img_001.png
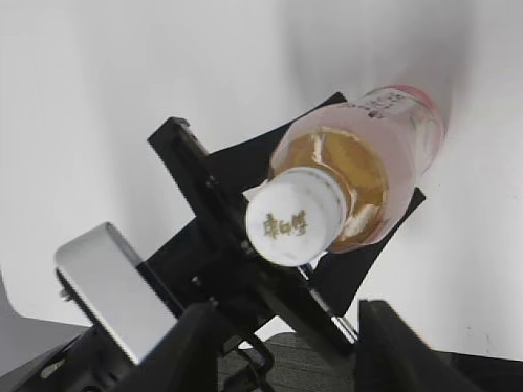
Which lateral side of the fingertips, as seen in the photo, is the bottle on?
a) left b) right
b
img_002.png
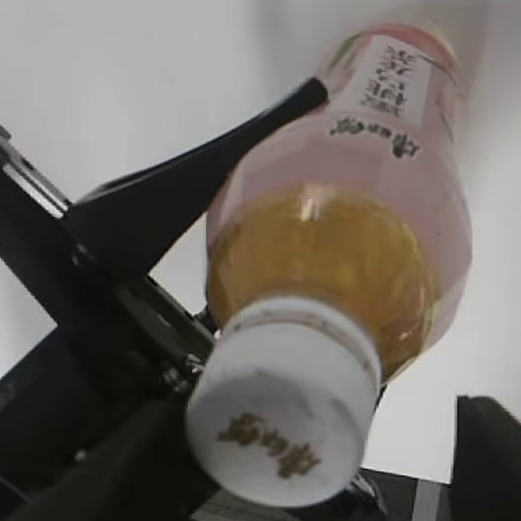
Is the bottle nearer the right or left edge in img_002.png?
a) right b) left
a
